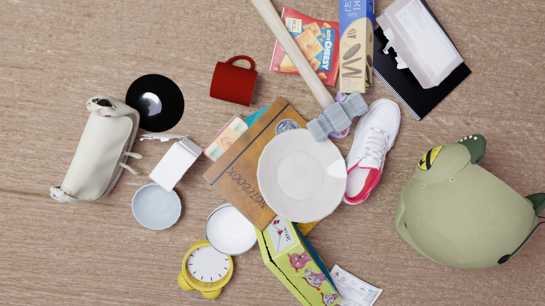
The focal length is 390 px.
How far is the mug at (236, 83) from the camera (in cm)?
79.5
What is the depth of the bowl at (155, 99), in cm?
80.5
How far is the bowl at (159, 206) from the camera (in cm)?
85.8
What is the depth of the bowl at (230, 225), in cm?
86.0
